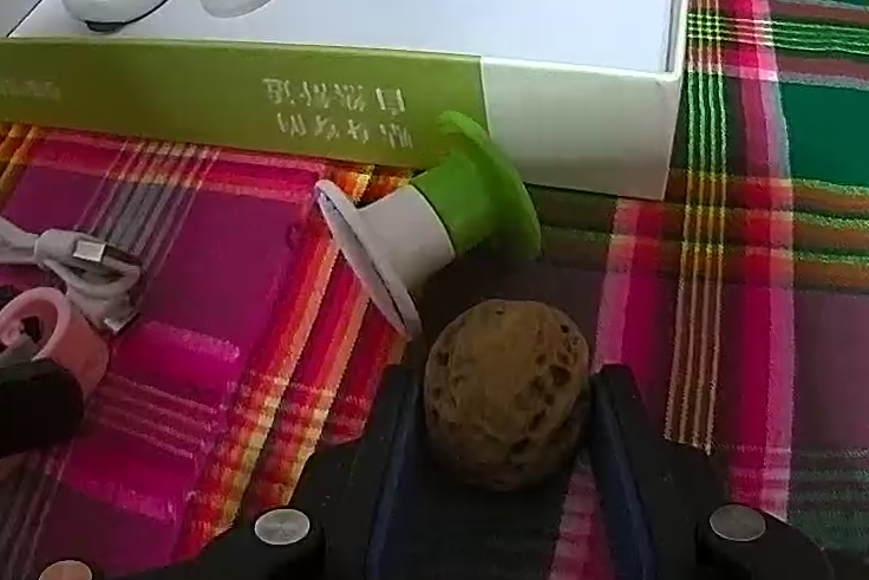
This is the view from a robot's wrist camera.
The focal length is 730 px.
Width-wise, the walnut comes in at 2.6 centimeters.
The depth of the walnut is 10.5 centimeters.
